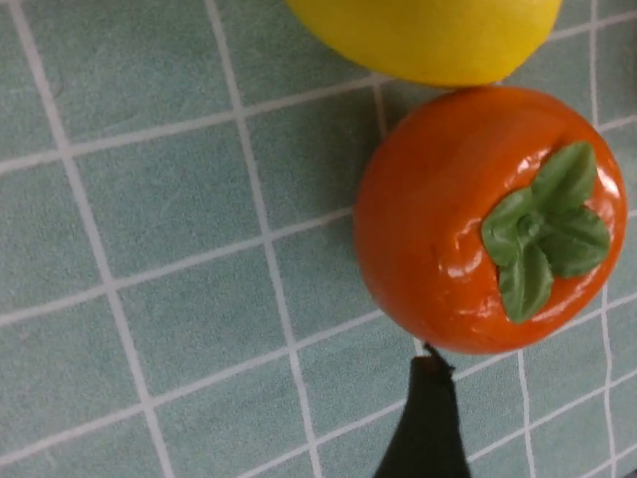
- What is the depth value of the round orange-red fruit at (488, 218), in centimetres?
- 16.7 cm
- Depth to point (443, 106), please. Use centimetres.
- 18.1 cm
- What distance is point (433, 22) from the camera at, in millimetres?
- 155 mm
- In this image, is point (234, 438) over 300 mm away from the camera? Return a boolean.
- False
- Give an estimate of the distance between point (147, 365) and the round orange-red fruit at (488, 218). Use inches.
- 4.3 in
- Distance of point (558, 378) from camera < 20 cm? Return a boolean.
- False
